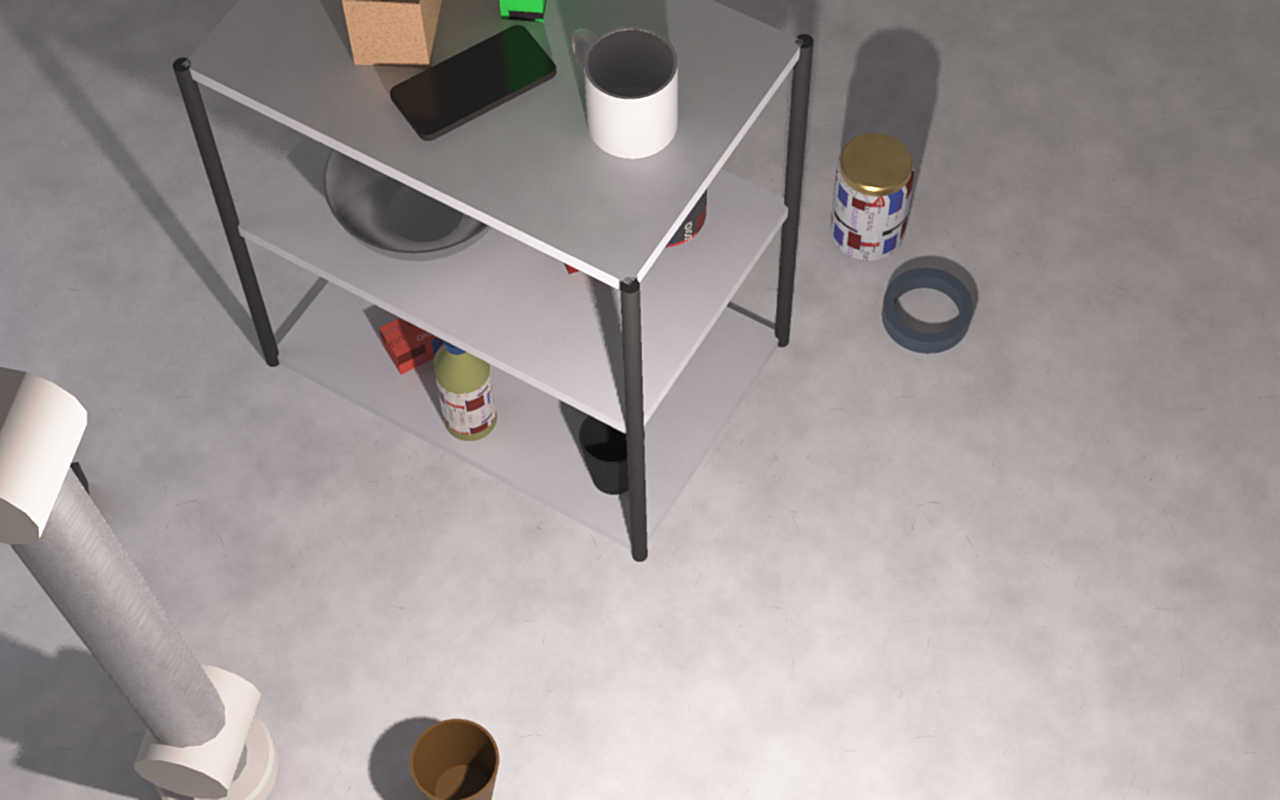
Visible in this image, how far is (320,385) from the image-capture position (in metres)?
2.41

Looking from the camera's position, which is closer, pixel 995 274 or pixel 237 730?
pixel 237 730

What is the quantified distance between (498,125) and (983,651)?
75.7 cm

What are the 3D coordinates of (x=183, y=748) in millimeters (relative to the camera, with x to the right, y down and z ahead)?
(-429, 327, 2038)

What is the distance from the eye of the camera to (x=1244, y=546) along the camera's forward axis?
2293 millimetres

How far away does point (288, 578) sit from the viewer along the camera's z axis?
2292 millimetres

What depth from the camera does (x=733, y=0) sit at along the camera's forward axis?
268.3cm

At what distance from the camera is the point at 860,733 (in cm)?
219.3

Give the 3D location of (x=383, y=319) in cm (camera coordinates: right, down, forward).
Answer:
(-28.8, -9.0, 243.6)

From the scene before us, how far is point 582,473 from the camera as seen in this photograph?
233.2cm

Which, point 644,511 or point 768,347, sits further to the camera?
point 768,347

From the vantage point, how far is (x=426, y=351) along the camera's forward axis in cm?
238.8

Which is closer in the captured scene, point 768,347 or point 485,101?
point 485,101

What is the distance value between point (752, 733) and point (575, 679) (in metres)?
0.19

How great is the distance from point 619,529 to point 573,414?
0.15 m

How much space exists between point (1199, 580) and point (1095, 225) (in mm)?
457

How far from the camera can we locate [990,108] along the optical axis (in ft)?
8.50
